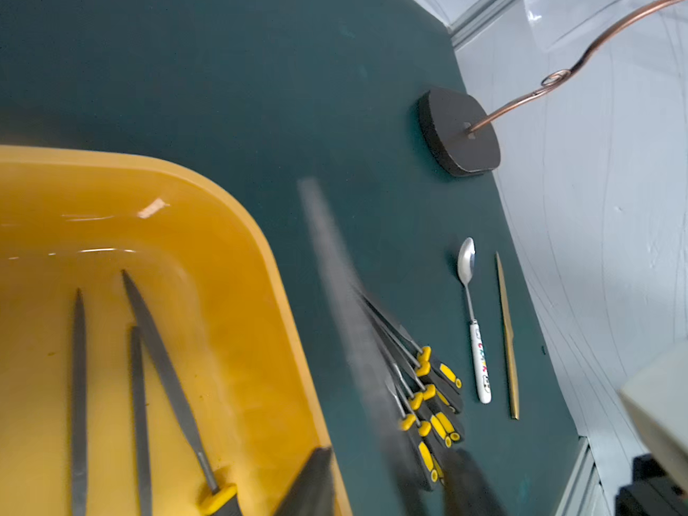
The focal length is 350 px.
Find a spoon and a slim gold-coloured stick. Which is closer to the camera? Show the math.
Spoon: pixel (472, 313), depth ≈ 41.9 cm
Slim gold-coloured stick: pixel (508, 341), depth ≈ 47.2 cm
Comparison: 41.9 < 47.2
Closer: spoon
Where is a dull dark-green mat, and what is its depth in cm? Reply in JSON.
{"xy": [165, 45], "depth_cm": 23.2}
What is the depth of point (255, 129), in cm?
26.7
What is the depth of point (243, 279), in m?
0.178
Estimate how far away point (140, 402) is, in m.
0.168
